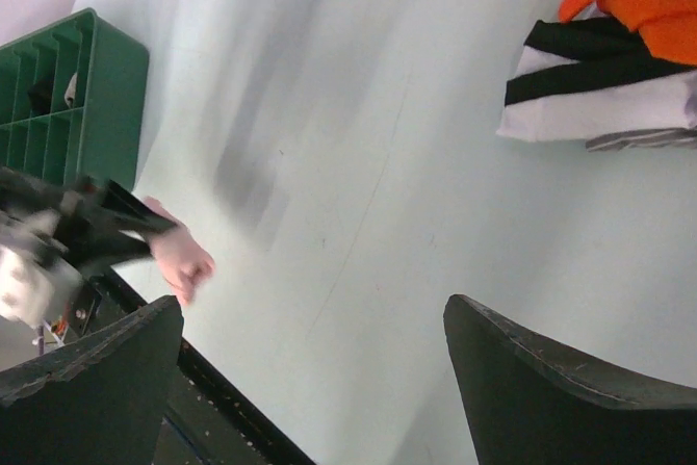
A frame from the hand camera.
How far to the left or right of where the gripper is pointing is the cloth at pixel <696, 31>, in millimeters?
204 mm right, more or less.
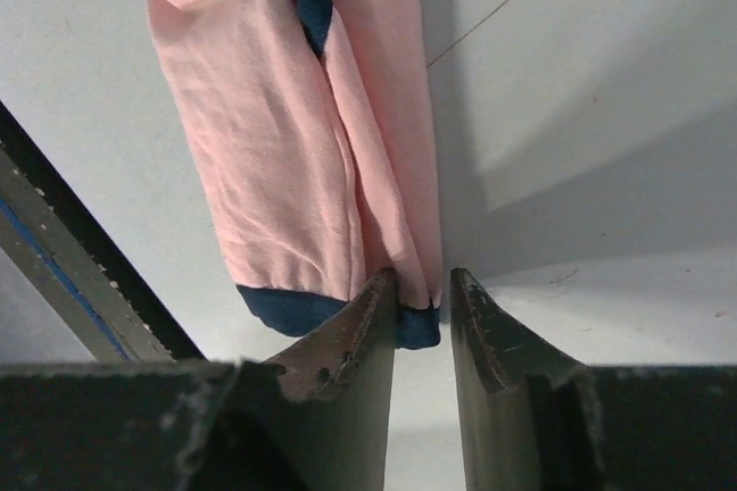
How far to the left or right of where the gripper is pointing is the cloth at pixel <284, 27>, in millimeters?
33 mm left, more or less.
